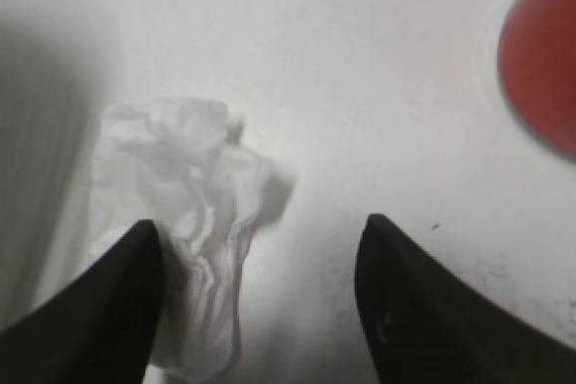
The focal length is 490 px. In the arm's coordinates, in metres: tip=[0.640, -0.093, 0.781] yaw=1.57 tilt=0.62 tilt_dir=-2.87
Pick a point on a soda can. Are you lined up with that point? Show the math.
Soda can: at (546, 48)
Spot straight below the gripper: (261, 261)
Gap right in the image ≈ 0.062 m
Gap up in the image ≈ 0.043 m
Image right, in the arm's axes = (cos(yaw), sin(yaw)) = (cos(1.57), sin(1.57)) = (0.001, 1.000)
Image up, in the arm's axes = (-sin(yaw), cos(yaw)) = (-1.000, 0.001)
Move = gap right × image right + gap up × image up = 0.062 × (0.001, 1.000) + 0.043 × (-1.000, 0.001) = (-0.043, 0.062) m
Target = tip + move = (0.640, -0.093) + (-0.043, 0.062) = (0.597, -0.031) m
Distance to move = √((-0.043)² + 0.062²) = 0.075 m
Lined up (within 0.02 m)? 0.075 ≥ 0.02, so no
